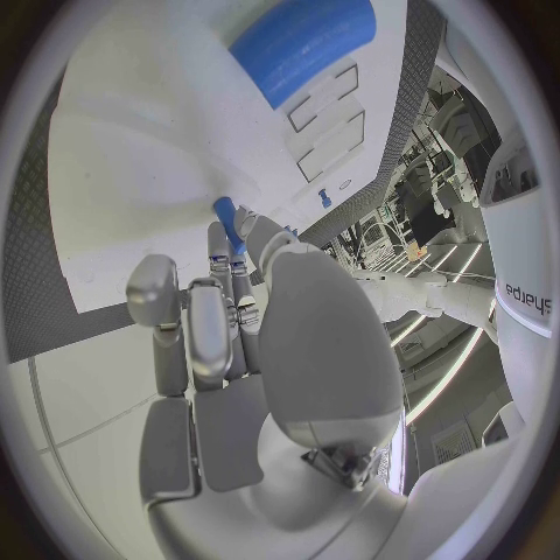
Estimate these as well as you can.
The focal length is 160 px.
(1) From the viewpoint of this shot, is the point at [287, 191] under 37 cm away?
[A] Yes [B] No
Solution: [A]
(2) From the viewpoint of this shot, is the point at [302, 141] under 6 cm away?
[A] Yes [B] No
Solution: [B]
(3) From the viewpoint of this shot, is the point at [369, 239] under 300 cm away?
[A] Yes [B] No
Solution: [A]
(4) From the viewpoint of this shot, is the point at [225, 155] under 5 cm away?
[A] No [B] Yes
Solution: [A]
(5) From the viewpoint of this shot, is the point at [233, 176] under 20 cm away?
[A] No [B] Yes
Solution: [B]
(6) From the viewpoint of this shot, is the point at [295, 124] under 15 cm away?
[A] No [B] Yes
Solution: [B]
